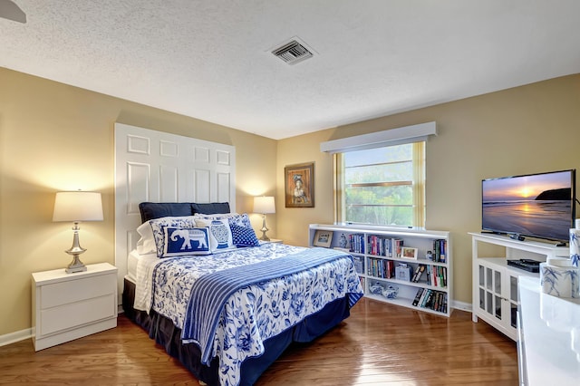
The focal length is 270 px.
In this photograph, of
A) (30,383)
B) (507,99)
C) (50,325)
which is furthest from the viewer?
(507,99)

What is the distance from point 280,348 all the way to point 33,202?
2580mm

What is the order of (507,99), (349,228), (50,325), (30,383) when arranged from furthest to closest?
(349,228) > (507,99) > (50,325) > (30,383)

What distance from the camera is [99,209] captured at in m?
2.57

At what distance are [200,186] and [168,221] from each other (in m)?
0.97

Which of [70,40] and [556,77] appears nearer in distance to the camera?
[70,40]

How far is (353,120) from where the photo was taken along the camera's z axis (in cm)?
383

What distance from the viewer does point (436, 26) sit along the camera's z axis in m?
1.79

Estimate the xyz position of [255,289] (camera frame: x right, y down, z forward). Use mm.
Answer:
(-235, 650, 1824)

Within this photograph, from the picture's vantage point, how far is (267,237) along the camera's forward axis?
4.41m

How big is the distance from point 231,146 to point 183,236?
190 cm

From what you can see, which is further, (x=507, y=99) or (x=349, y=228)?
(x=349, y=228)

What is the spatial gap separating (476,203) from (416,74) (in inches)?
61.7

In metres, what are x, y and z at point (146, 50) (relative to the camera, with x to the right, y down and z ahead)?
(-1.10, -1.10, 2.08)

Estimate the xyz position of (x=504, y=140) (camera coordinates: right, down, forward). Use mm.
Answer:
(2225, -541, 2812)

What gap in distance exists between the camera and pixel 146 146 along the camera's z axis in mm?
3242

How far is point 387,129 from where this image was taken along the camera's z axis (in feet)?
11.9

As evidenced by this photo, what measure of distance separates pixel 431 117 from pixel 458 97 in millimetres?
334

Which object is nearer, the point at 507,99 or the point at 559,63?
the point at 559,63

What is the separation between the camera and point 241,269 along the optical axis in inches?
81.7

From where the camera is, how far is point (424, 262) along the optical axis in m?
3.12

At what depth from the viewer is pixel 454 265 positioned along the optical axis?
3121 millimetres

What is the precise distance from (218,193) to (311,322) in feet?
7.66
